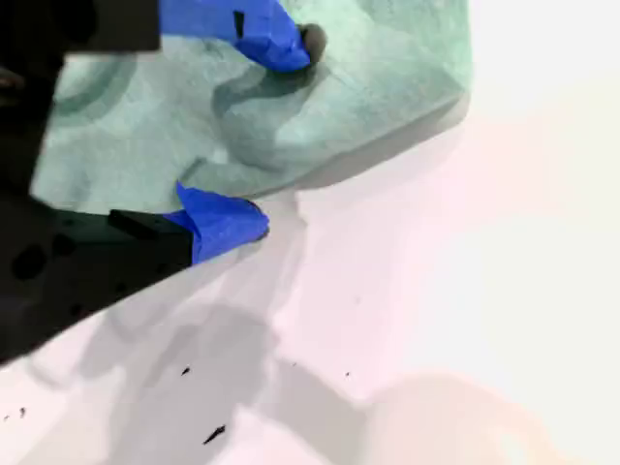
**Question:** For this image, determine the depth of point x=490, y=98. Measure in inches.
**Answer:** 5.4in

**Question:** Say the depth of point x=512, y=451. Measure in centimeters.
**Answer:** 11.5cm

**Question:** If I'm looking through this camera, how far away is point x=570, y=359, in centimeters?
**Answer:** 11.5cm

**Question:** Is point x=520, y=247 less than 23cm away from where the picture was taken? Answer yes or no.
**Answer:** yes

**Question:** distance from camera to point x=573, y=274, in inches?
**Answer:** 4.7in

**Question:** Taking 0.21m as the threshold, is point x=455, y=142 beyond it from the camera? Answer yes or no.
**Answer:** no

